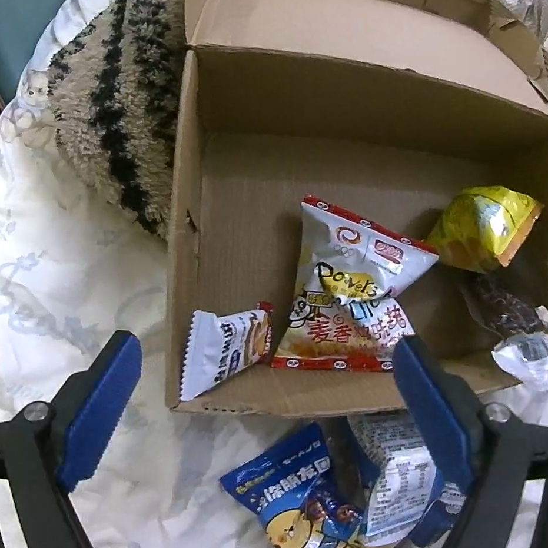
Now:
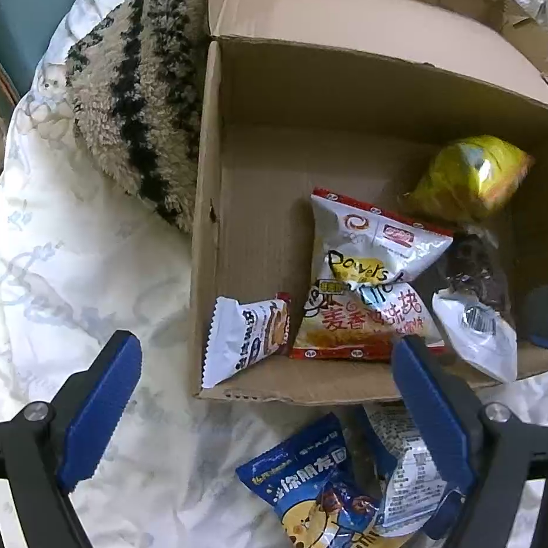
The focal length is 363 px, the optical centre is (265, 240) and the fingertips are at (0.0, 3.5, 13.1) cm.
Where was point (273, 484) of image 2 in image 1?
[256, 493]
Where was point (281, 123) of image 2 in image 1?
[263, 131]
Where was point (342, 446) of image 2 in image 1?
[326, 455]
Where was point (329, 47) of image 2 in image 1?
[307, 54]
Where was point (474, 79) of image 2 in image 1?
[457, 85]
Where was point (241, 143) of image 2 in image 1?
[222, 152]
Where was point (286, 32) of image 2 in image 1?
[265, 39]
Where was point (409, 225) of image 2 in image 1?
[398, 240]
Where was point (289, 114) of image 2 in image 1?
[271, 122]
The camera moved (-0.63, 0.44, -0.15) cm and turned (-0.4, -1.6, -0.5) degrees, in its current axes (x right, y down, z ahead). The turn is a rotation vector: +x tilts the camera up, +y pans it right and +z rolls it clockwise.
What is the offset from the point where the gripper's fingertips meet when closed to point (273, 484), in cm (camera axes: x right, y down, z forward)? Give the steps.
Match in image 1: (256, 493)
Lens distortion: too large to triangulate
Depth ≈ 18.7 cm
Right of the camera ≈ 0.5 cm
Down from the camera ≈ 15.1 cm
From the fingertips = (right, down, depth) − fingertips = (0.5, 15.1, 18.7) − (0.0, 3.5, 13.1) = (0.5, 11.6, 5.6) cm
If I closed now, would that point be between the fingertips? no
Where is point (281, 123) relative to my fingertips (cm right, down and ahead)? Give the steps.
Match in image 1: (263, 131)
Lens distortion: small
Corrected for the turn = (263, 131) rotated by (0.4, 1.6, 0.5) degrees = (274, 128)
Shift in x = 274 − 281 = -7 px, too small to triangulate
Depth ≈ 26.8 cm
Right of the camera ≈ 1.2 cm
Down from the camera ≈ -8.9 cm
From the fingertips = (right, down, depth) − fingertips = (1.2, -8.9, 26.8) − (0.0, 3.5, 13.1) = (1.2, -12.4, 13.7) cm
If I closed now, would that point be between the fingertips? no
